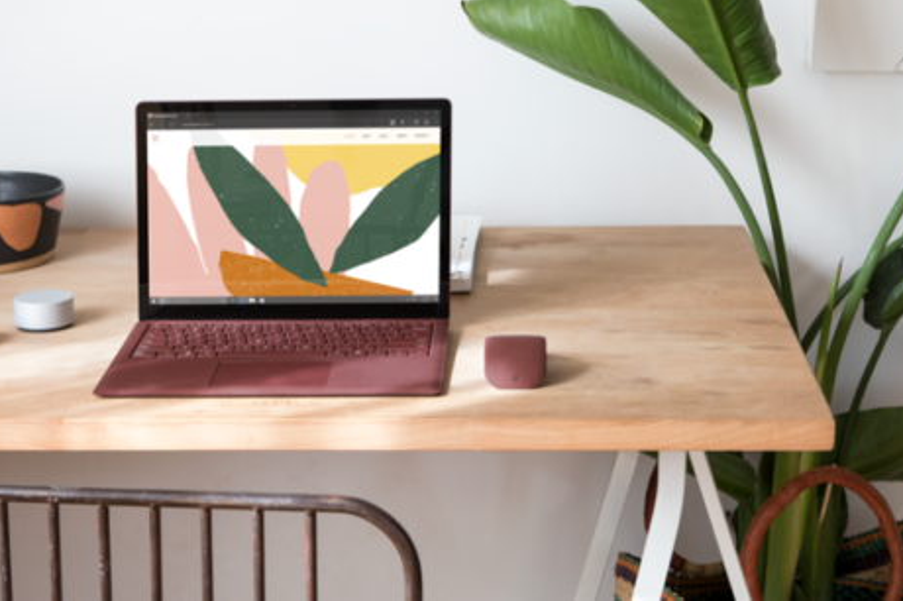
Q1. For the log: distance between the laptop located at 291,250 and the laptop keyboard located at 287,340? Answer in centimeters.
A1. I'd say 9.7cm.

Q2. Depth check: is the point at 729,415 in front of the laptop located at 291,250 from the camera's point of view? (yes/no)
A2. yes

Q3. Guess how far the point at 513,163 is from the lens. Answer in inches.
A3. It's 65.7in away.

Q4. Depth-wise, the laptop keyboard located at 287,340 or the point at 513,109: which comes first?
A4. The closer one is the laptop keyboard located at 287,340.

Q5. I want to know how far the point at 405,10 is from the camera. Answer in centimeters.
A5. It's roughly 164.3cm from the lens.

